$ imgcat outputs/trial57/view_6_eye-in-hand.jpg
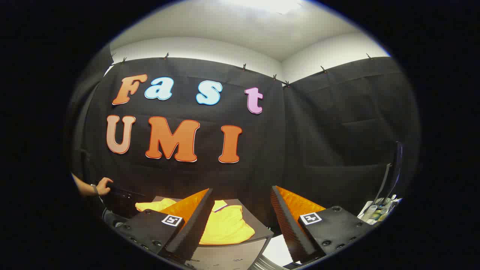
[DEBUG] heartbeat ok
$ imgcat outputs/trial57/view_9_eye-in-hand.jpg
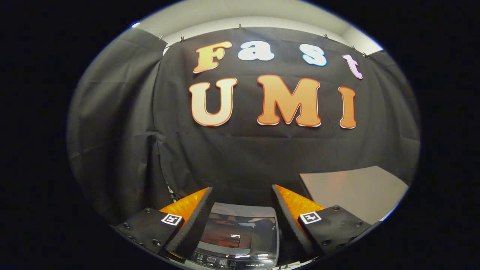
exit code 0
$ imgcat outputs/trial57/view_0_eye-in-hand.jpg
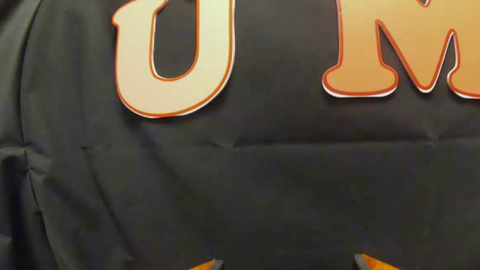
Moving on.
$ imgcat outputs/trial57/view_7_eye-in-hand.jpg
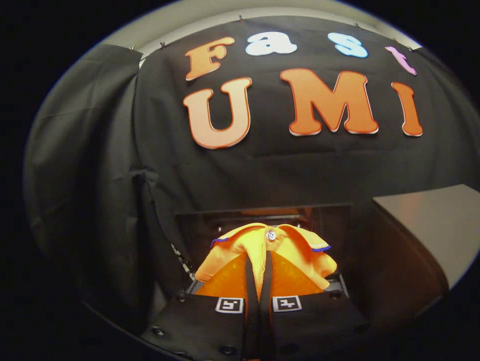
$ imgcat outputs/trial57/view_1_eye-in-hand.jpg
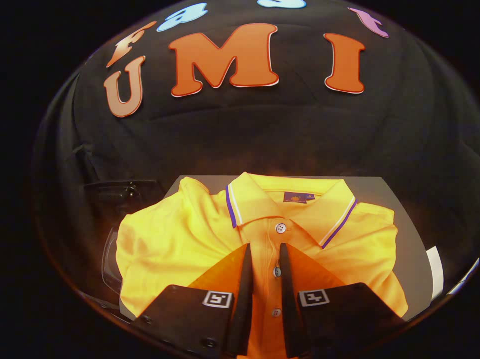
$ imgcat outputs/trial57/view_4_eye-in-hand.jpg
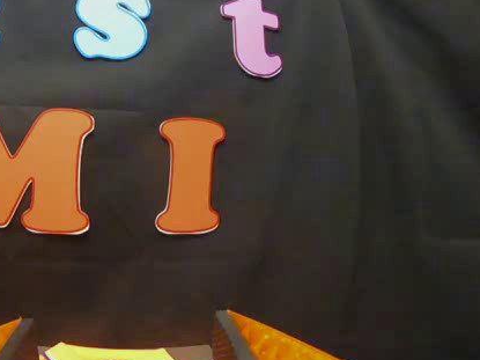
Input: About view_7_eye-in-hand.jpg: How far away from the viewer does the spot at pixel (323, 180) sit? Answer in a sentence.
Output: The distance from the camera to the spot at pixel (323, 180) is 60.6 centimetres.
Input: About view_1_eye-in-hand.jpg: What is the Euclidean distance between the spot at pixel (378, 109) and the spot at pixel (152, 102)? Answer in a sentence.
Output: In the real scene, the spot at pixel (378, 109) and the spot at pixel (152, 102) are separated by 90.6 centimetres, point to point.
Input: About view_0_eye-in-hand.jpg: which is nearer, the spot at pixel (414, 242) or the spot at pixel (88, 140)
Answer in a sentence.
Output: Weighing the spot at pixel (414, 242) against the spot at pixel (88, 140) for camera distance, the nearer is the spot at pixel (414, 242).
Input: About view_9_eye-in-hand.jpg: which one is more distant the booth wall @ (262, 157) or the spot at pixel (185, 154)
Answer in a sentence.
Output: Of the booth wall @ (262, 157) and the spot at pixel (185, 154), the camera is farther from the spot at pixel (185, 154).
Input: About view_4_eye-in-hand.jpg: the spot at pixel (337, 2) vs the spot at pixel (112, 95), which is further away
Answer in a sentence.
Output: From the camera's viewpoint, the farther of the spot at pixel (337, 2) and the spot at pixel (112, 95) is the spot at pixel (337, 2).
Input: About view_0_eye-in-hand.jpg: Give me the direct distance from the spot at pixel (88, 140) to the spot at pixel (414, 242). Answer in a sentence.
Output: The actual distance between the spot at pixel (88, 140) and the spot at pixel (414, 242) is close to 73.9 centimetres.
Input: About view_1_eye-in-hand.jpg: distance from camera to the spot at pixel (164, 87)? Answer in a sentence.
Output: The camera sees the spot at pixel (164, 87) at a depth of 48.4 centimetres.
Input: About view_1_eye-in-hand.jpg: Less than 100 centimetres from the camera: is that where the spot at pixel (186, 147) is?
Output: Yep
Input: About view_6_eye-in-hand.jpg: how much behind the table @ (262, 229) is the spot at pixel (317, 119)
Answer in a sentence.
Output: Behind the table @ (262, 229), at a greater camera distance, sits the spot at pixel (317, 119), by 63.6 centimetres.
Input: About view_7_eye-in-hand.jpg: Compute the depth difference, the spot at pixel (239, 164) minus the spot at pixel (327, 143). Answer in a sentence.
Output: The spot at pixel (239, 164) is more remote from the camera than the spot at pixel (327, 143) by 14.2 centimetres.
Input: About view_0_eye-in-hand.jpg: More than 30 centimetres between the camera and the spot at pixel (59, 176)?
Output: Yep
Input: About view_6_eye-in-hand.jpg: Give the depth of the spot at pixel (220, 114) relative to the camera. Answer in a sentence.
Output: The spot at pixel (220, 114) is at a depth of 91.2 centimetres.
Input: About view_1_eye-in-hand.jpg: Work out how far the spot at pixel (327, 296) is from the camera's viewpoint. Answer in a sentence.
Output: Relative to the camera, the spot at pixel (327, 296) sits at a depth of 5.1 centimetres.
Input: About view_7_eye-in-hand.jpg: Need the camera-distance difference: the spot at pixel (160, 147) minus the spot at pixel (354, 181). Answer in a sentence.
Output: From the camera, the spot at pixel (160, 147) is more distant than the spot at pixel (354, 181) by 22.0 centimetres.
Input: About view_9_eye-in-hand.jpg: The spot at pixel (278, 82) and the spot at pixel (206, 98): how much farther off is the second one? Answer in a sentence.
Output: The extra depth of the spot at pixel (206, 98) over the spot at pixel (278, 82) is 10.2 centimetres.
